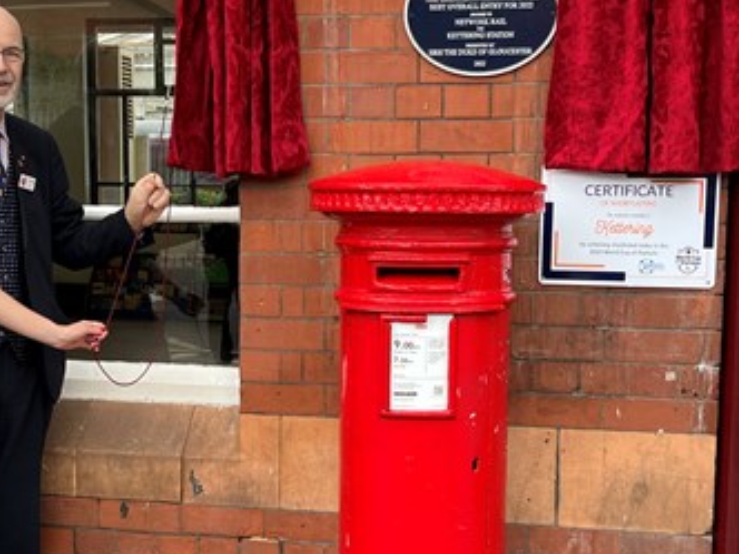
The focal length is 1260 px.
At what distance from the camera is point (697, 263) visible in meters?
3.84

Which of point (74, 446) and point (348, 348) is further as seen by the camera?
point (74, 446)

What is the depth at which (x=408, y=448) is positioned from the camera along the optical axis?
3298 millimetres

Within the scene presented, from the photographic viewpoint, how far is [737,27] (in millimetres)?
3706

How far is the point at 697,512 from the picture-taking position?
390 centimetres

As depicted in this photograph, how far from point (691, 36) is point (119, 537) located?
96.8 inches

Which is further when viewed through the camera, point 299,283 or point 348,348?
point 299,283

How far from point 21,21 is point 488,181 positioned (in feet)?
7.49

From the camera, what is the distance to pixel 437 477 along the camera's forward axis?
3.31 m

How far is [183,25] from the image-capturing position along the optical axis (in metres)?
4.03

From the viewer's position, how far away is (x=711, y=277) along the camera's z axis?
384 cm

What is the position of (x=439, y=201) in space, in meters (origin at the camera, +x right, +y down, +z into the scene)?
(0.17, -0.18, 3.10)

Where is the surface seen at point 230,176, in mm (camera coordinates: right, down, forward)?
(-468, -335, 4245)

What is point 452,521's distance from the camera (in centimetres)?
334

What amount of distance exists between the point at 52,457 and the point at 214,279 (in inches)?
33.1

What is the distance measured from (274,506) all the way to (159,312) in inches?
34.3

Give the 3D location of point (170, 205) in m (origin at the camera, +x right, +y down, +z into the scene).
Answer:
(-0.68, -0.24, 4.28)

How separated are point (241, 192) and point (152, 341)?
761 millimetres

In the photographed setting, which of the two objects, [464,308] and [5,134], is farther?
[5,134]

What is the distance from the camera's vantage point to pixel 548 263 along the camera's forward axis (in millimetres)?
3913

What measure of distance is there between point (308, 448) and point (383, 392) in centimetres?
90
